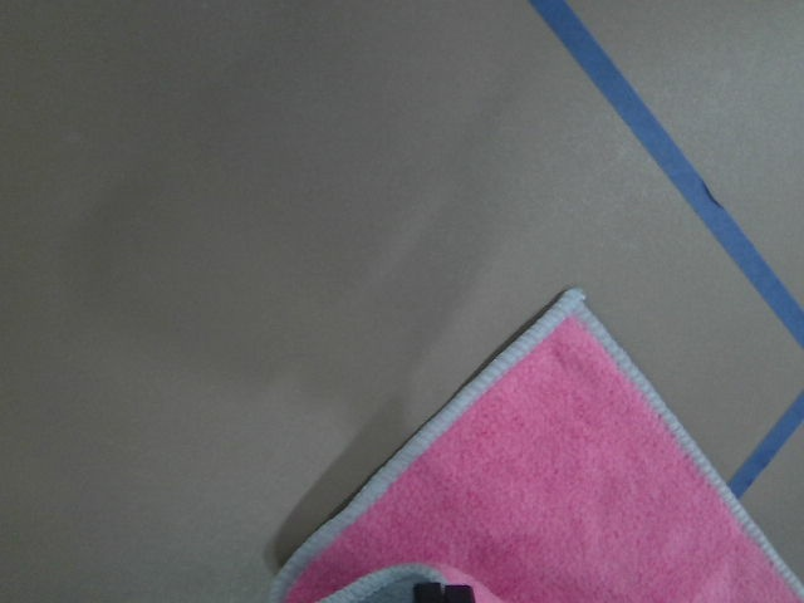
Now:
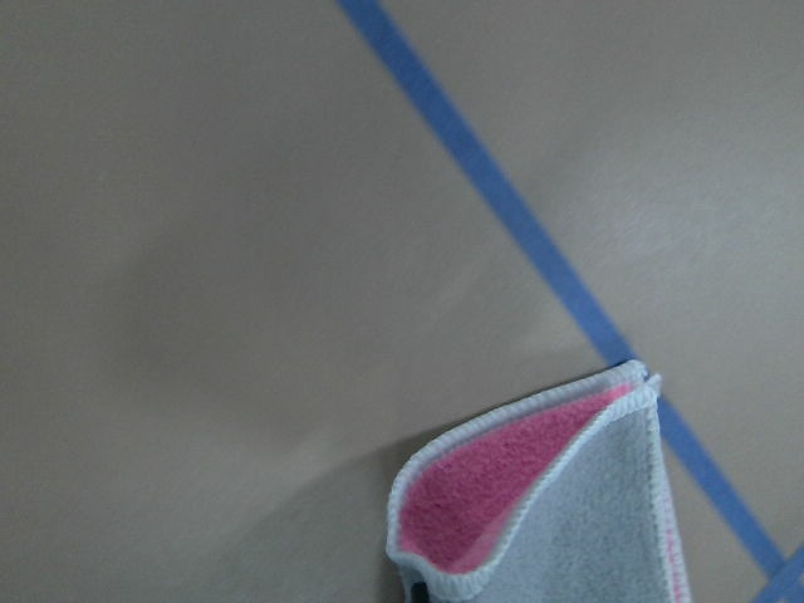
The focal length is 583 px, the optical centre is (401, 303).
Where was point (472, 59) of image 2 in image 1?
out of view
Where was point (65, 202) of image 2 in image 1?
[168, 48]
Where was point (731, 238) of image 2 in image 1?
[767, 60]
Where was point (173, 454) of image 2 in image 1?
[283, 279]
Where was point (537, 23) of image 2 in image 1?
out of view
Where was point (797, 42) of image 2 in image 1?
out of view
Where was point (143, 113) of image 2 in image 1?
out of view
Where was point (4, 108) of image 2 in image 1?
out of view
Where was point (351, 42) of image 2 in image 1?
out of view
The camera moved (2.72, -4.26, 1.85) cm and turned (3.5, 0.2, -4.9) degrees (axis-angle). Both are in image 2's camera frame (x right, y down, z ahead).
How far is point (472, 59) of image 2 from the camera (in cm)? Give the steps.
Match in image 1: out of view, so can't triangulate
Depth by eye ≈ 17.8 cm
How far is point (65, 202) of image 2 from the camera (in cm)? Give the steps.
Match in image 1: (168, 48)
Lens distortion: small
Corrected for the turn = (168, 48) rotated by (-3.5, -0.2, 4.9) degrees = (192, 71)
Shift in y = 71 − 202 = -131 px
Pixels from centre = 71 − 303 = -232 px
Depth = (focal length × move down − pixels from centre × move ahead) ÷ shift = (583 × (-4.26) − (-232) × 1.85) ÷ (-131) = (-2483.58 − (-429.2)) ÷ (-131) = -2054.38 ÷ (-131) = 15.7 cm
